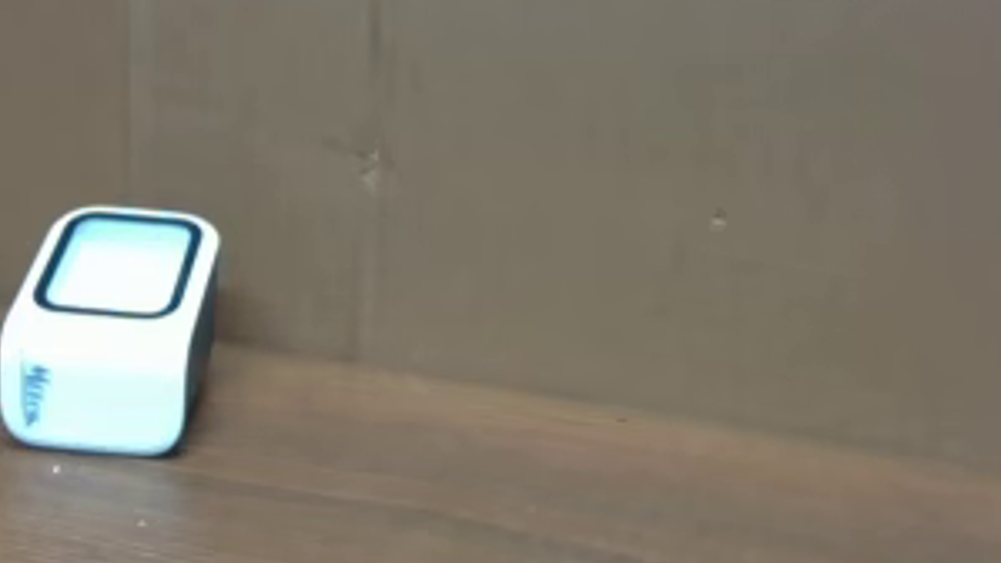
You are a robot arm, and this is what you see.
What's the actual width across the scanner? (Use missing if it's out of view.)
94 mm
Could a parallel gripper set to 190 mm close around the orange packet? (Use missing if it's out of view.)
missing
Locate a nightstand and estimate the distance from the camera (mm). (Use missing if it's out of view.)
missing
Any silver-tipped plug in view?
no
